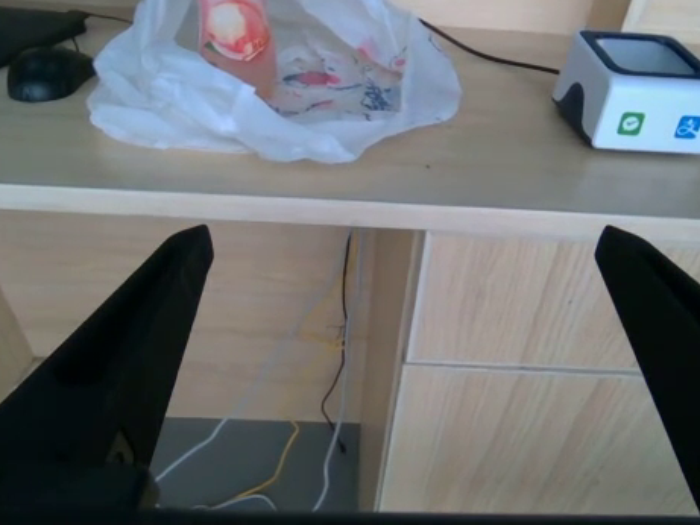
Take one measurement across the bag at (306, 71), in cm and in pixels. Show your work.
True size ≈ 30.1 cm
Edges: (97, 71), (454, 71)
Apparent size = 454 − 97 = 357 px
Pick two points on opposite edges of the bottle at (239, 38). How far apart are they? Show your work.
True size ≈ 5.8 cm
Edges: (199, 41), (270, 36)
Apparent size = √((270 − 199)² + (41 − 36)²) = 71 px
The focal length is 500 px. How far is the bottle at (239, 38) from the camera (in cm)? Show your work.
Depth = focal length × true size ÷ apparent size = 500 × 5.8 ÷ 71 = 40.8 cm
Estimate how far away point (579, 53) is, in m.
0.43
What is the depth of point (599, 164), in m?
0.39
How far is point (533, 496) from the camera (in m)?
0.54
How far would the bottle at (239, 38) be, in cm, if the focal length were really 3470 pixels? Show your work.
Depth = focal length × true size ÷ apparent size = 3470 × 5.8 ÷ 71 = 283.5 cm
